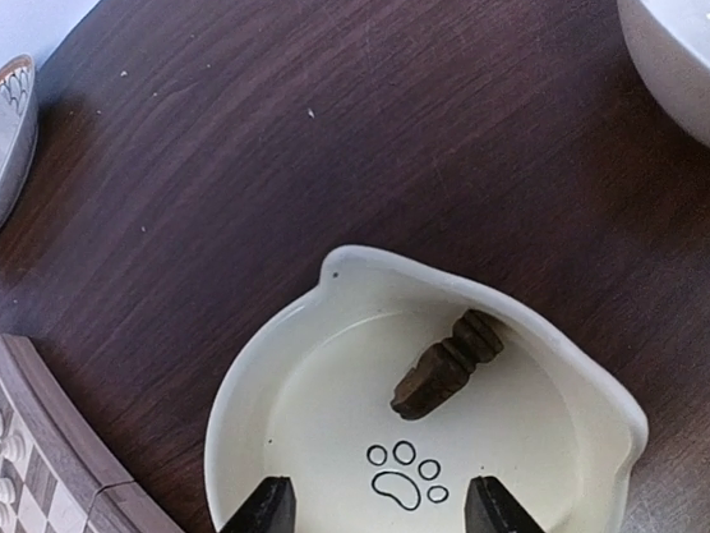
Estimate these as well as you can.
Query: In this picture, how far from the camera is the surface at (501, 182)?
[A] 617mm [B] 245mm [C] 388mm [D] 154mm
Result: [D]
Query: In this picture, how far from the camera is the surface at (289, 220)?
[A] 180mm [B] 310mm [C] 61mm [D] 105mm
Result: [A]
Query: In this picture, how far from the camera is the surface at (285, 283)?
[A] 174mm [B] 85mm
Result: [A]
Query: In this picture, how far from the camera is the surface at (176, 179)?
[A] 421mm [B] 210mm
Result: [B]
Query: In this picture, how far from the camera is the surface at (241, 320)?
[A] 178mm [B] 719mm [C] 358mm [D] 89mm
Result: [A]
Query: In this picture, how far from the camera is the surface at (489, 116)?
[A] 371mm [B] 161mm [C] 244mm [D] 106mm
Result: [B]
